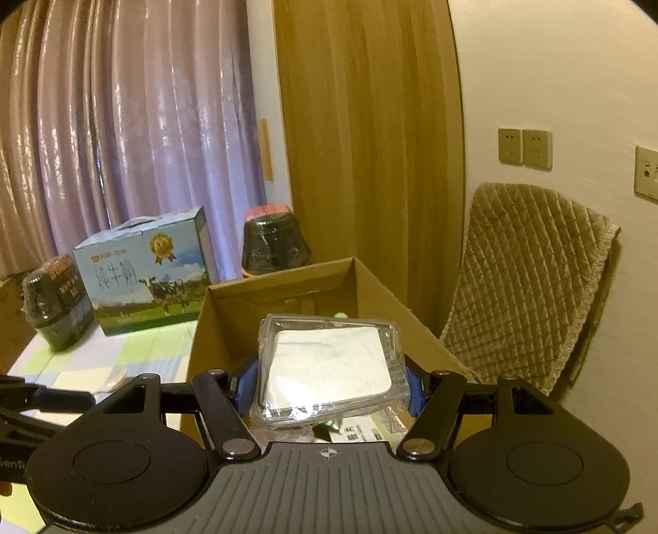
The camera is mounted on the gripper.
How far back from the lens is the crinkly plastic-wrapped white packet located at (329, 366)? That's 12.2 centimeters.
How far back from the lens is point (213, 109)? That's 119.7 centimeters.
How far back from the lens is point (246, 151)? That's 131.2 centimeters.
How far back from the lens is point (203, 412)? That's 7.0 centimeters.
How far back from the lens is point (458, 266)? That's 91.5 centimeters.
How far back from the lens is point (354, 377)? That's 11.5 centimeters.
